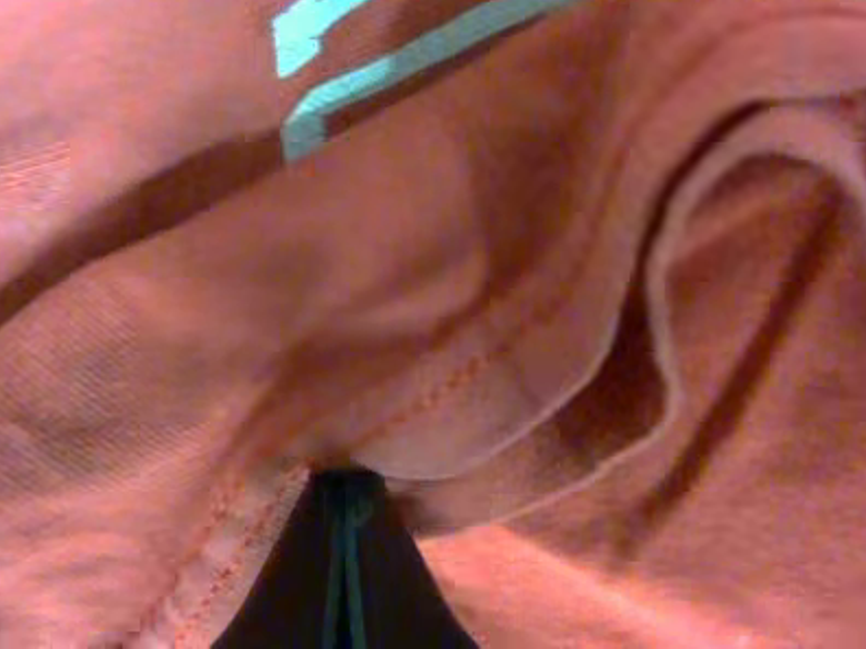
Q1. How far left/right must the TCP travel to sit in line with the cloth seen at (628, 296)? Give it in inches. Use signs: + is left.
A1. -1.5

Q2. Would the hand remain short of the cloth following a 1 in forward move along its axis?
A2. no

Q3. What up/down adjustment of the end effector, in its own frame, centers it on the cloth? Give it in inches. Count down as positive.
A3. -1.0

